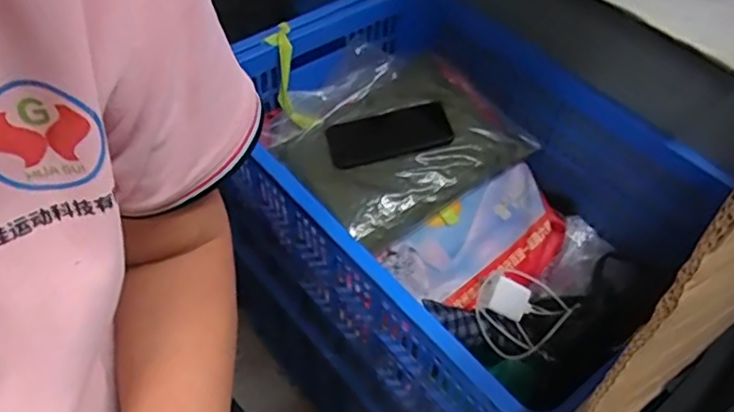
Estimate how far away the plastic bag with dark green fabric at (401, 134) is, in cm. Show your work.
Endpoints: (346, 51), (476, 187)
Actual size ≈ 27.6 cm
Size in pixels = √((476 − 346)² + (187 − 51)²) = 188 px
Focal length ≈ 630 px
Depth = focal length × actual size ÷ size in pixels = 630 × 27.6 ÷ 188 = 92.5 cm
